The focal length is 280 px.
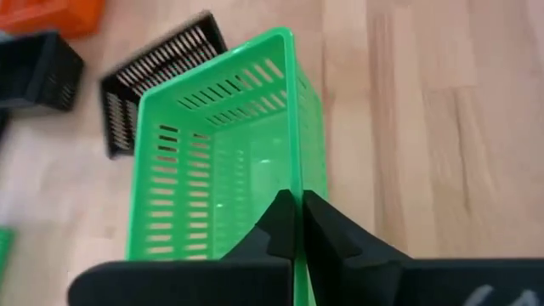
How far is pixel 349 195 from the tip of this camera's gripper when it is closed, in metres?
0.157

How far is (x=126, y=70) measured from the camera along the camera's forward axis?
31.4 cm

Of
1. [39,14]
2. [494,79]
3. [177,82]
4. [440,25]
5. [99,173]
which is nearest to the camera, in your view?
[177,82]

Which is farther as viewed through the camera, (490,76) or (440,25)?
(440,25)

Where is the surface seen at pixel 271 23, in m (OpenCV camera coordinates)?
(-0.003, -0.163, 0.338)

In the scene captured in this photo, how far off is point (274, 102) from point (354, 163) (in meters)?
0.117

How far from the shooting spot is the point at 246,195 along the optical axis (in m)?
0.188

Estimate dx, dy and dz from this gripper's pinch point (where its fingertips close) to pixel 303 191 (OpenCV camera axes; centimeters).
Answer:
(0.1, -0.6, -0.8)

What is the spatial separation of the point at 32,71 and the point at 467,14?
0.610 metres

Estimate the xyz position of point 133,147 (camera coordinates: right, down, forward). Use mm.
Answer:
(-160, -9, 310)

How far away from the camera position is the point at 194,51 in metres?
0.322

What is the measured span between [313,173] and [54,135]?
0.417m

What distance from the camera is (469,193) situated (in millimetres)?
227

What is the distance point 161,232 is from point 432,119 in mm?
245

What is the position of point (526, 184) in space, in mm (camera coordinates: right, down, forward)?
(202, 23, 218)

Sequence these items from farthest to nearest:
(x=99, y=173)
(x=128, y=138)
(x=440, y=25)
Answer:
(x=99, y=173)
(x=128, y=138)
(x=440, y=25)

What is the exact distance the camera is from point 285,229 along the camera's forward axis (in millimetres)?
72

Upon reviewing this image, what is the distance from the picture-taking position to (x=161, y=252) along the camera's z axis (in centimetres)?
16.6

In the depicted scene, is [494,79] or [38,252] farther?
[38,252]

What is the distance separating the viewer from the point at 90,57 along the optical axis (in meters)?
0.417

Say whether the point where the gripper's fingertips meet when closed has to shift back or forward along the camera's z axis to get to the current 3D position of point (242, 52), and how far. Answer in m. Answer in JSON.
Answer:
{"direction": "forward", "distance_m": 0.038}

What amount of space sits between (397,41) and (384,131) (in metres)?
0.101

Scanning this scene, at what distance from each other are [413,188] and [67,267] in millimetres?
385

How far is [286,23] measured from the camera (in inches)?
13.04

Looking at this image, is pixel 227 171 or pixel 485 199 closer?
pixel 227 171

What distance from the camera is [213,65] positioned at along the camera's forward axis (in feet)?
0.514

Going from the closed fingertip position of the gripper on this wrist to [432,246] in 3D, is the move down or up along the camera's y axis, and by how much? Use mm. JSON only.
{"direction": "down", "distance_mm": 56}
